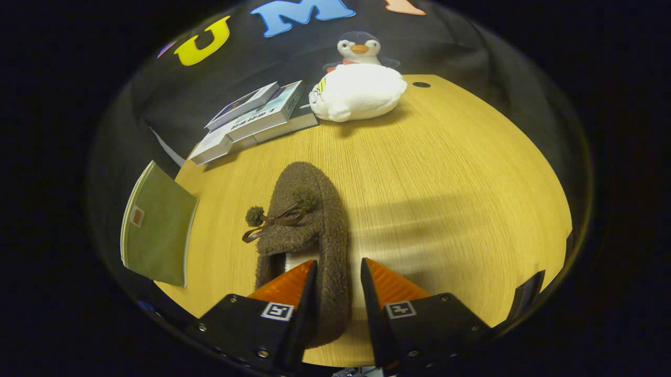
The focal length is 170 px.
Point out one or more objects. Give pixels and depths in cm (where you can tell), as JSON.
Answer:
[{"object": "penguin plush", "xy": [359, 46]}, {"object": "green booklet", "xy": [157, 230]}, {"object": "brown fuzzy shoe", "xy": [309, 230], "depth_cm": 15.6}, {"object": "small bow", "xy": [278, 219]}, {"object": "white plush toy", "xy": [359, 94], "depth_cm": 24.0}]

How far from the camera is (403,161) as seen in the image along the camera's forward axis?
23.9 centimetres

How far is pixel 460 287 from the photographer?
13.0 cm

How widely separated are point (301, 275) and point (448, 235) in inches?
6.55

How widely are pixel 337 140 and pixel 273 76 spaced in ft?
1.766

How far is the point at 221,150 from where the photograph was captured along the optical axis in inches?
12.90

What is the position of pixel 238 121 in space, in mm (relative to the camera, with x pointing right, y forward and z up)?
(-258, 341, 213)

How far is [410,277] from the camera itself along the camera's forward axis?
6.14 inches

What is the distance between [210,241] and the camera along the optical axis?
25.6 cm

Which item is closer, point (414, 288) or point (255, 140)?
point (414, 288)

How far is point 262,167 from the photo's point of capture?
0.315m

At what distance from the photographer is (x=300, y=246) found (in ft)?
0.483

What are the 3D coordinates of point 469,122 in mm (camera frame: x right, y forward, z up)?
(261, 244, 168)

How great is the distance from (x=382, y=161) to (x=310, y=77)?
0.568 m

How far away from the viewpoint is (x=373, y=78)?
225mm

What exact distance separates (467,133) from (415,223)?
0.227 m

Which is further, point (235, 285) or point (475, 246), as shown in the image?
point (235, 285)
